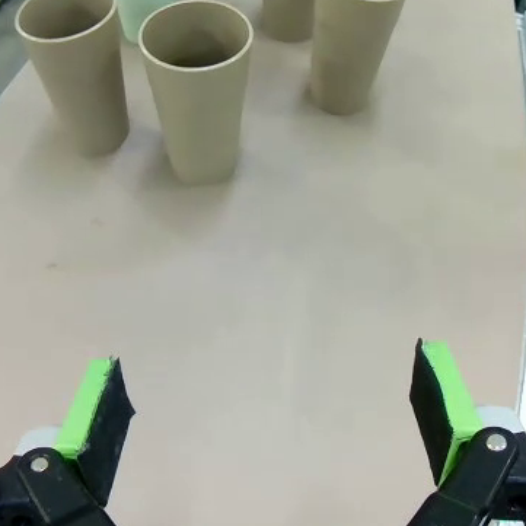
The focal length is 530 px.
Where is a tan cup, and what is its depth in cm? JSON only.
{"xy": [76, 80], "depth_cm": 43.2}
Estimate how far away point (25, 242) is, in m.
0.475
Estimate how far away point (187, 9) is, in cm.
41.6
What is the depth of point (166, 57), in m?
0.442
